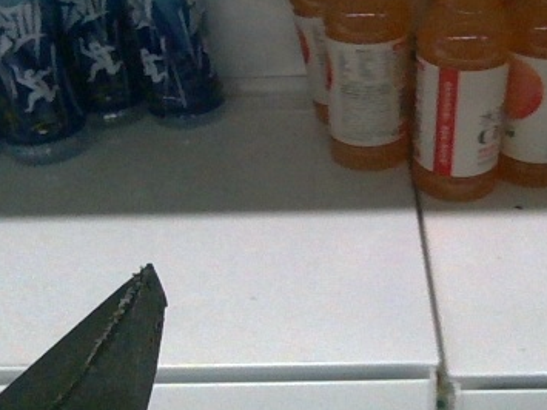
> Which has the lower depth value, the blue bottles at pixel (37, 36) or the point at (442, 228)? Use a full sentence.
When the blue bottles at pixel (37, 36) and the point at (442, 228) are compared by distance to the camera, the closer is the point at (442, 228).
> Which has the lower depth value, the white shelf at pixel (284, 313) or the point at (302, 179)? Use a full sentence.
When the white shelf at pixel (284, 313) and the point at (302, 179) are compared by distance to the camera, the closer is the white shelf at pixel (284, 313).
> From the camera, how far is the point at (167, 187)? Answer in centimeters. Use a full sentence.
The point at (167, 187) is at a depth of 49 centimeters.
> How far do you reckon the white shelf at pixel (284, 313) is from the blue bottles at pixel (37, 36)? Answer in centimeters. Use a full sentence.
Between the white shelf at pixel (284, 313) and the blue bottles at pixel (37, 36), the distance is 29 centimeters.
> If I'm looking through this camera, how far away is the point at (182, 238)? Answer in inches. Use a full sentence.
Looking through the camera, the point at (182, 238) is about 17 inches away.
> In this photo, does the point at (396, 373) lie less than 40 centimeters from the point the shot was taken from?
yes
